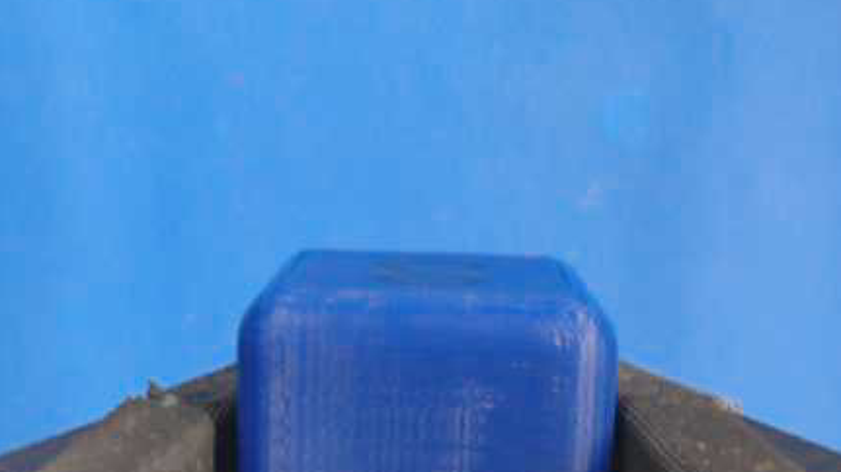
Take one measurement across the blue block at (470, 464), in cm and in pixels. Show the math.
True size ≈ 3.7 cm
Edge pixels: (236, 456), (609, 469)
Size in the image = √((609 − 236)² + (469 − 456)²) = 373 px
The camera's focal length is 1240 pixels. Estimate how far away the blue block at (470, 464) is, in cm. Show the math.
Distance = focal length × true size / size in the image = 1240 × 3.7 / 373 = 12.3 cm
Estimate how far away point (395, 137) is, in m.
0.30
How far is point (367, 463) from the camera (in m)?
0.12
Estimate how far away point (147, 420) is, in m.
0.13
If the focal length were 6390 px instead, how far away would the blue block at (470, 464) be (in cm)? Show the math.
Distance = focal length × true size / size in the image = 6390 × 3.7 / 373 = 63.4 cm
